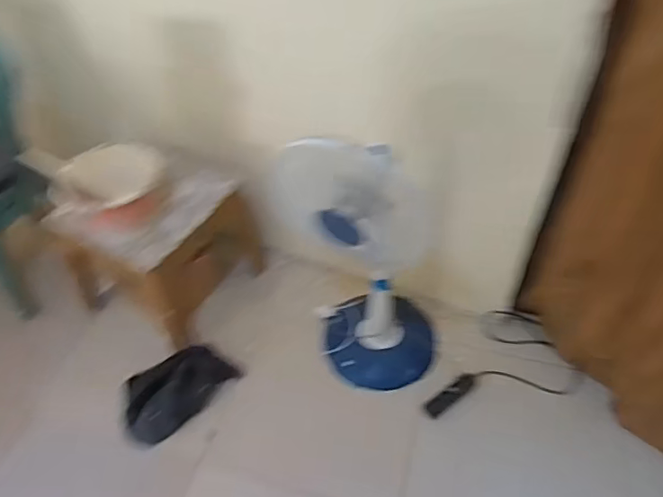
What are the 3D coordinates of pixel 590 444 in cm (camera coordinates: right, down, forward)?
(76.0, 57.5, 159.9)

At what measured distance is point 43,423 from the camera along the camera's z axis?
2048 millimetres

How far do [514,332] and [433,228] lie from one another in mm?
551

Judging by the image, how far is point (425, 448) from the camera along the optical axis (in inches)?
65.78

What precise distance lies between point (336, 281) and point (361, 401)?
0.46 metres

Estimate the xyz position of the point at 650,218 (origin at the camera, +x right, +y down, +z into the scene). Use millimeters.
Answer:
(720, -67, 1227)

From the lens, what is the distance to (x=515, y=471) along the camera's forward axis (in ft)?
5.25

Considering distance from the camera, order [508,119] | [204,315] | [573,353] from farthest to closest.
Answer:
[204,315] → [573,353] → [508,119]

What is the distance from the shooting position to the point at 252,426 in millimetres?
1782

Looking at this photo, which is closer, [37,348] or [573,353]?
[573,353]

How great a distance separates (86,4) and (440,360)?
5.199ft

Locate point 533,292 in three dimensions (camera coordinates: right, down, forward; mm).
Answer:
(654, 143, 1766)

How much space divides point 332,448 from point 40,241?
125.7 centimetres

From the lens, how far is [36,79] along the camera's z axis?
6.279 feet

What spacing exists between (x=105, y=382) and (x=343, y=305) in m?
1.04

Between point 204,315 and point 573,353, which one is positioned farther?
point 204,315

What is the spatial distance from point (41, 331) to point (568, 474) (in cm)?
192.2

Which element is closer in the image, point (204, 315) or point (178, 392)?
point (178, 392)

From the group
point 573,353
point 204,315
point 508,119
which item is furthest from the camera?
point 204,315

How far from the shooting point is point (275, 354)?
191.9cm

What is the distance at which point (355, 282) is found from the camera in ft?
6.65

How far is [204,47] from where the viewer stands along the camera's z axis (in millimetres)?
1682

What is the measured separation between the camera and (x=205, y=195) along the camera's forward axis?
1877mm
